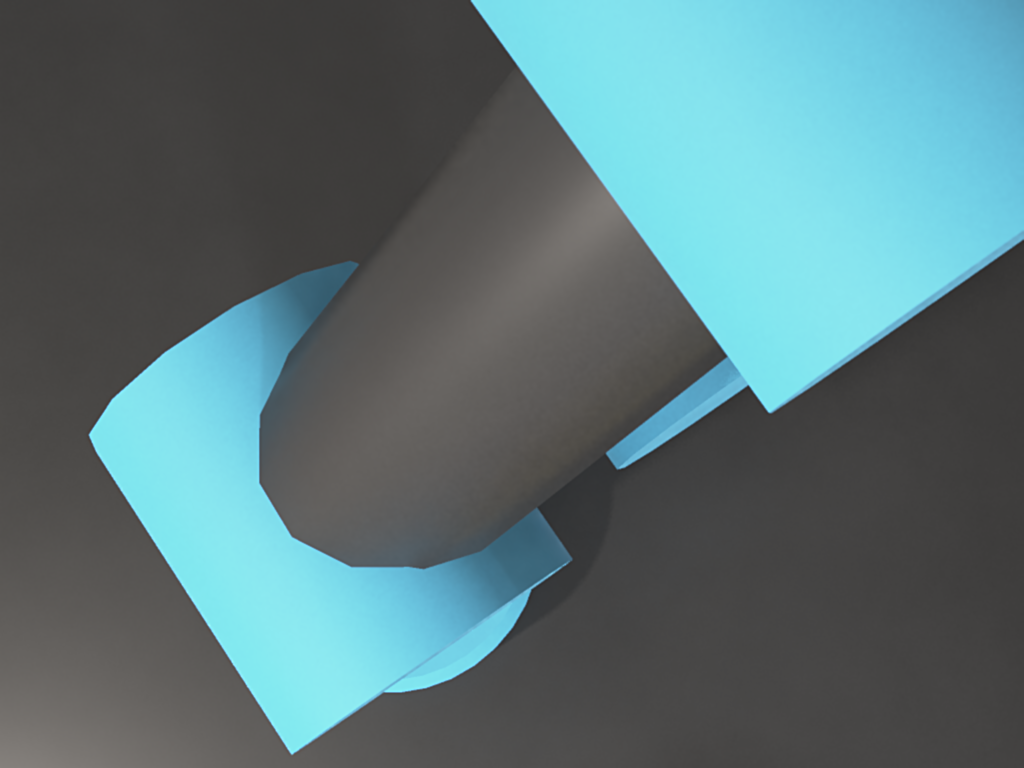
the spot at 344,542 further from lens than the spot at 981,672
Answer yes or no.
no
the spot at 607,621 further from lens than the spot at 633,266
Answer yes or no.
yes
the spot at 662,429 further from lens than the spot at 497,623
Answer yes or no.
no
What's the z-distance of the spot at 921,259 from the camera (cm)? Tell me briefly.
Somewhere near 16.3 cm.
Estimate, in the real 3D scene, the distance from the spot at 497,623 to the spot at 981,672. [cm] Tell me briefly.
About 17.0 cm apart.
